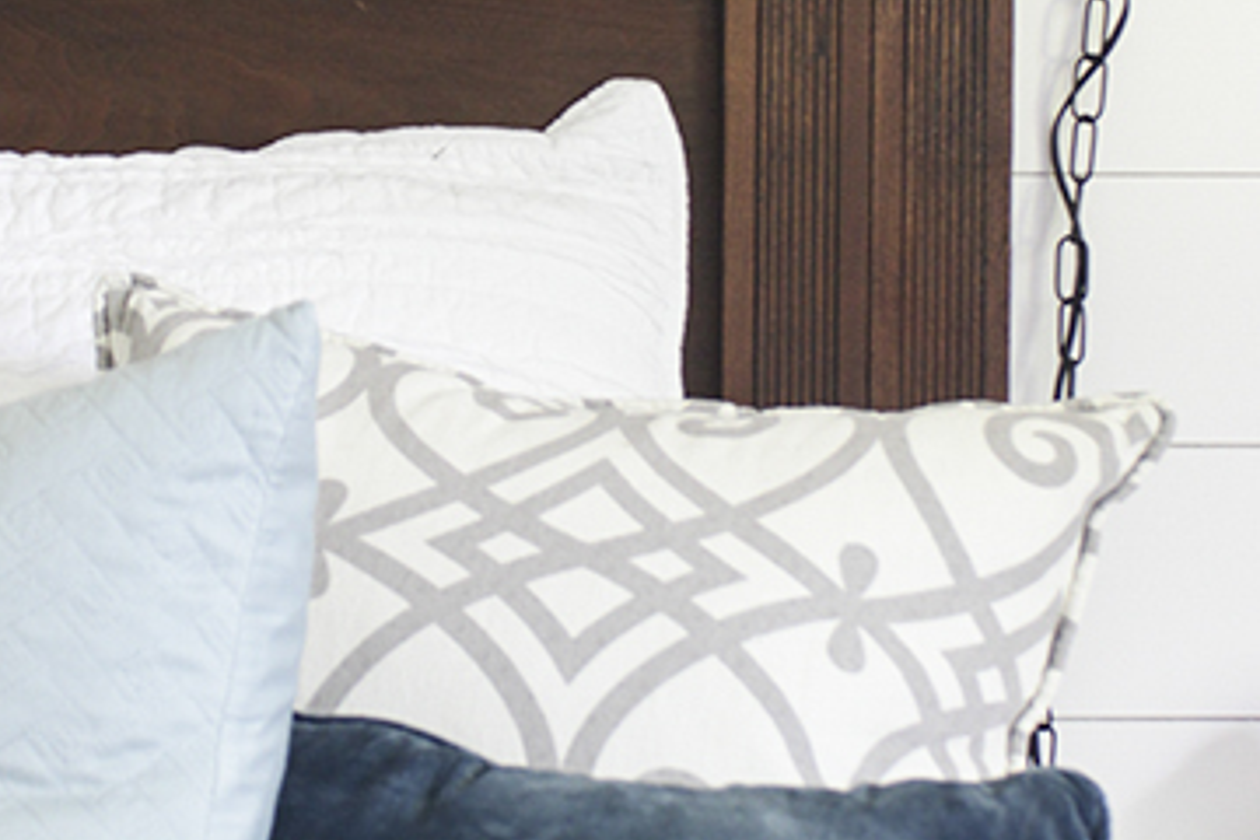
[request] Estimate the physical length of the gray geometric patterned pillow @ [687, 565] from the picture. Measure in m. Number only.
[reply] 0.45
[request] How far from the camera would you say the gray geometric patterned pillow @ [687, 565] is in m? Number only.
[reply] 1.27
